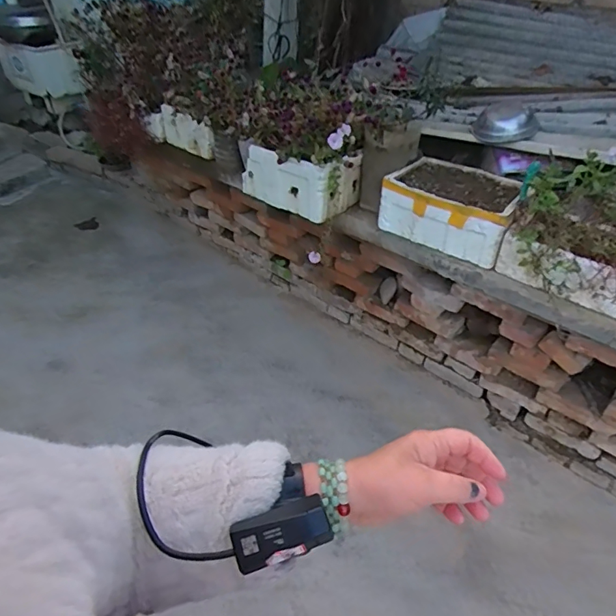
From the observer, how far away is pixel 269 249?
2.275 metres

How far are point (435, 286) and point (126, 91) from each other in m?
1.576

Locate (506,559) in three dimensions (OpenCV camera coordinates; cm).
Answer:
(57.2, 72.4, 136.0)

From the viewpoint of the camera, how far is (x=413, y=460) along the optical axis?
0.368 m

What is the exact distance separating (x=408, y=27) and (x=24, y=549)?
2.601 meters

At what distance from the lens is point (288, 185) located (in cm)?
162.5

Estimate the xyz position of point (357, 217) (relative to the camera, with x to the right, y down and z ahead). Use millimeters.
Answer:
(181, -328, 1719)

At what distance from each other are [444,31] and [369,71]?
0.844m

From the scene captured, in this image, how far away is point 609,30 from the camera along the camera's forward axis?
1.885 meters

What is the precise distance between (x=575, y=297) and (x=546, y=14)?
1460 millimetres

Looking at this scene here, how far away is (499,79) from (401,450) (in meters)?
2.081

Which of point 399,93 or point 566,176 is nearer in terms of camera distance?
point 566,176

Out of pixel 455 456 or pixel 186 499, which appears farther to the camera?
pixel 455 456

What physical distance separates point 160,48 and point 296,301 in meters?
1.277

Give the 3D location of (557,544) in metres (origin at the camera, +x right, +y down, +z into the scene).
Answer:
(0.737, 0.700, 1.399)

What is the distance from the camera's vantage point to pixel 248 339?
6.857 ft

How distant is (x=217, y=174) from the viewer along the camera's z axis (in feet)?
7.179

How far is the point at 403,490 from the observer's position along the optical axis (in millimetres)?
359

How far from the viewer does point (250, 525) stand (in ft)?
1.112

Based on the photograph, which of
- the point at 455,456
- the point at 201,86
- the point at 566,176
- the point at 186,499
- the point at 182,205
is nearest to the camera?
the point at 186,499

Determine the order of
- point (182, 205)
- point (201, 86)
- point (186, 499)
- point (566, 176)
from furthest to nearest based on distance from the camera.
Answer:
point (182, 205) > point (201, 86) > point (566, 176) > point (186, 499)

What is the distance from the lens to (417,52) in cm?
219.6

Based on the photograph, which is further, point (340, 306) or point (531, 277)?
point (340, 306)
